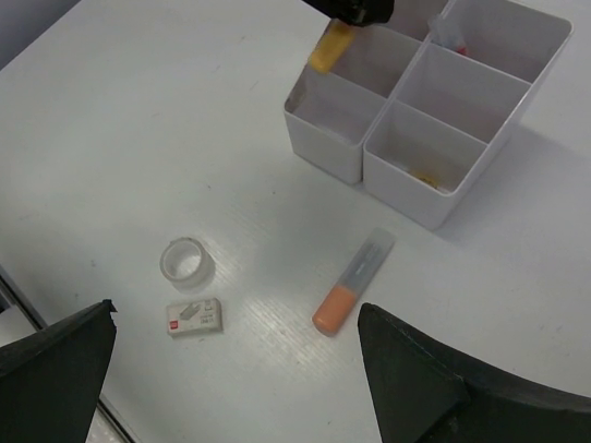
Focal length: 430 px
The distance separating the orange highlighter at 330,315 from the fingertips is 27 cm.
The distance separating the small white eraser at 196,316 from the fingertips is 29 cm.
